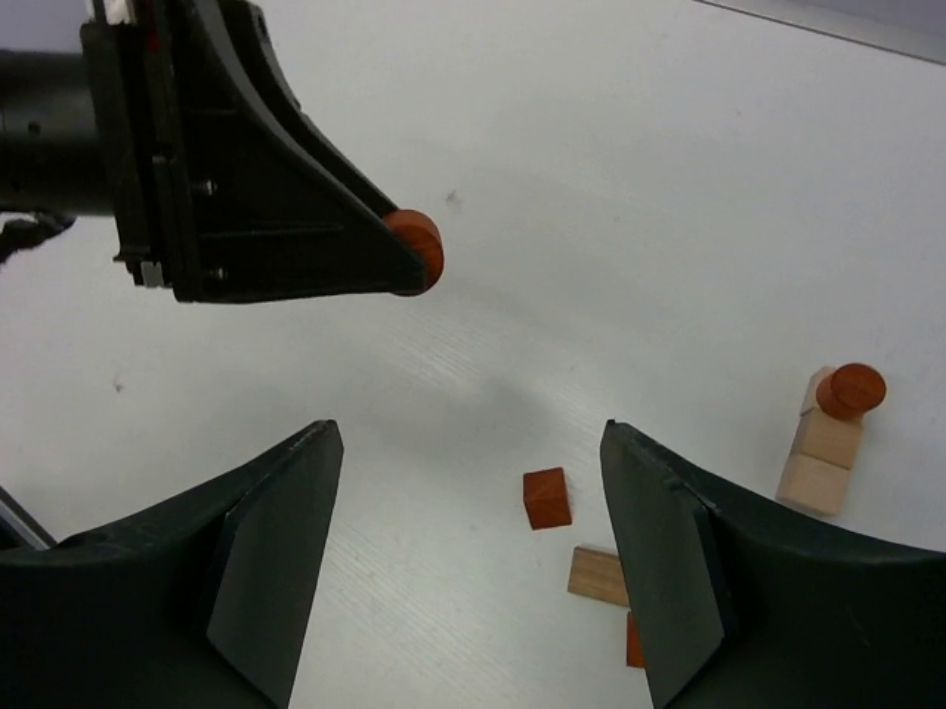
In this image, should the gripper shift left or right to widen the gap between itself and the tan flat block at x=600, y=576? left
Someone wants to drag the tan flat block at x=600, y=576 to the wood block tower at x=827, y=445. Do they drag it right or left in the picture? right
Could you check whether the red cube at x=546, y=499 is right or left of the gripper in this image? right
Looking from the wood block tower at x=827, y=445 in the image, is the tan flat block at x=600, y=576 up or down? down
